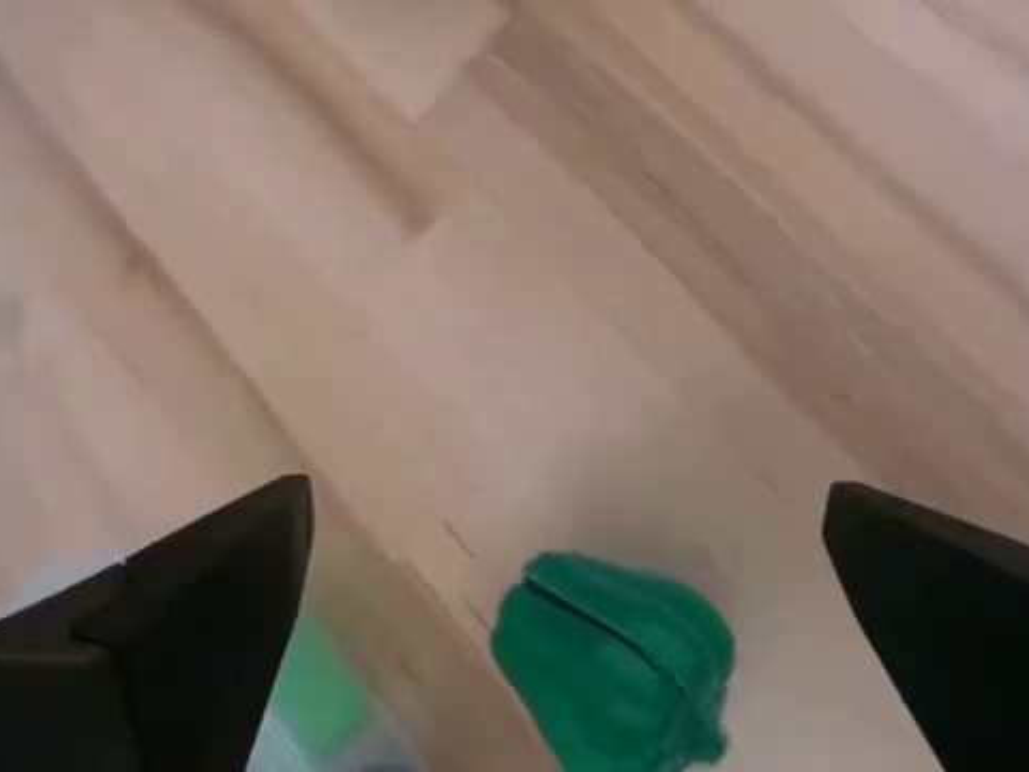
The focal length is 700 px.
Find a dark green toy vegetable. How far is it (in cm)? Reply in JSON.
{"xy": [616, 657], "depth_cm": 14.2}
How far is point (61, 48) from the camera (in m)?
0.252
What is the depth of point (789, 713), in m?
0.167
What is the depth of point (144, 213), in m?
0.236
